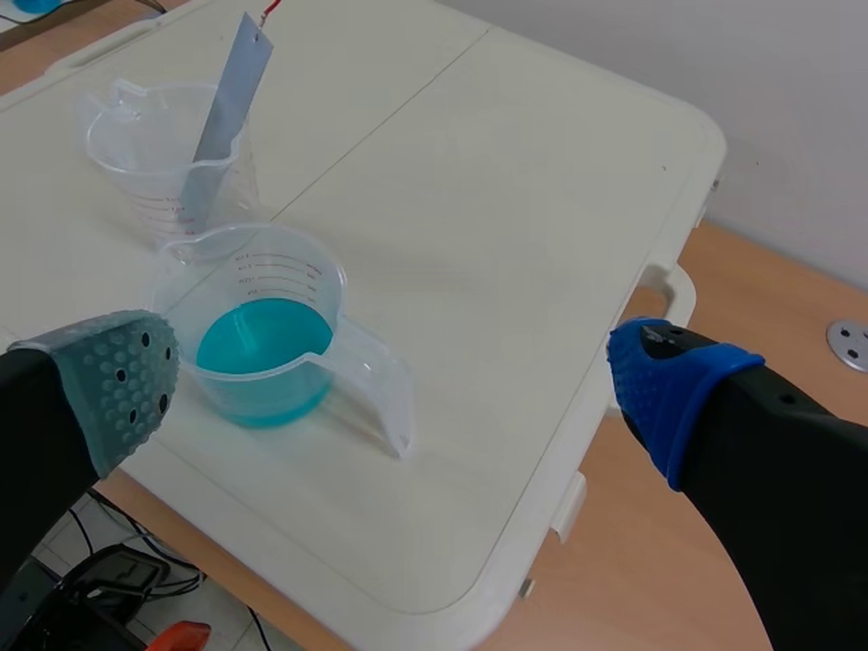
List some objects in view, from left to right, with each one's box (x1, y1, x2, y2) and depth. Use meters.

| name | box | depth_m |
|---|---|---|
| clear plastic measuring cup | [85, 80, 263, 245] | 0.350 |
| clear plastic measuring cup | [152, 224, 415, 457] | 0.322 |

